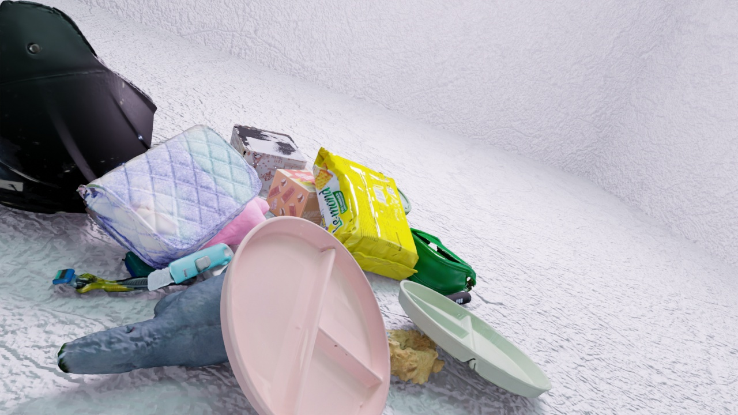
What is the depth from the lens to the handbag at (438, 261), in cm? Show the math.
Edges: (410, 229), (475, 284)
True span across the line of sight ≈ 15.0 cm
Span in pixels = √((475 - 410)² + (284 - 229)²) = 85 px
Focal length ≈ 530 px
Distance = focal length · true span / span in pixels = 530 · 15.0 / 85 = 93.5 cm
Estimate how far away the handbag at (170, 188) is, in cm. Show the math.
Edges: (109, 235), (246, 161)
True span across the line of sight ≈ 19.3 cm
Span in pixels = √((246 - 109)² + (235 - 161)²) = 156 px
Distance = focal length · true span / span in pixels = 530 · 19.3 / 156 = 65.6 cm
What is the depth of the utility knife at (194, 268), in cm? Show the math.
Edges: (146, 283), (232, 251)
True span across the line of sight ≈ 10.5 cm
Span in pixels = √((232 - 146)² + (283 - 251)²) = 92 px
Distance = focal length · true span / span in pixels = 530 · 10.5 / 92 = 60.5 cm
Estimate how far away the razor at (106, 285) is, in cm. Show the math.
Edges: (54, 278), (148, 289)
True span across the line of sight ≈ 10.4 cm
Span in pixels = √((148 - 54)² + (289 - 278)²) = 95 px
Distance = focal length · true span / span in pixels = 530 · 10.4 / 95 = 58.0 cm
